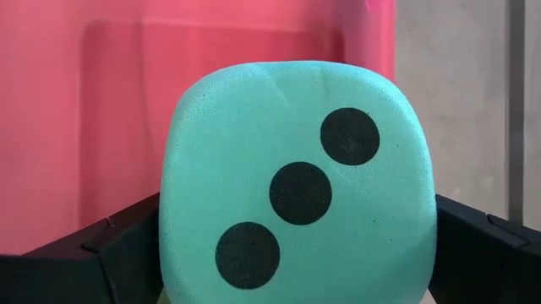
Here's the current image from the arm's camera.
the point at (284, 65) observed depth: 8.0 cm
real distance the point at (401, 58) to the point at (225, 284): 122.2 cm
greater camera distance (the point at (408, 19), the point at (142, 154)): The point at (408, 19)
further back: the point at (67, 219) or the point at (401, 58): The point at (401, 58)
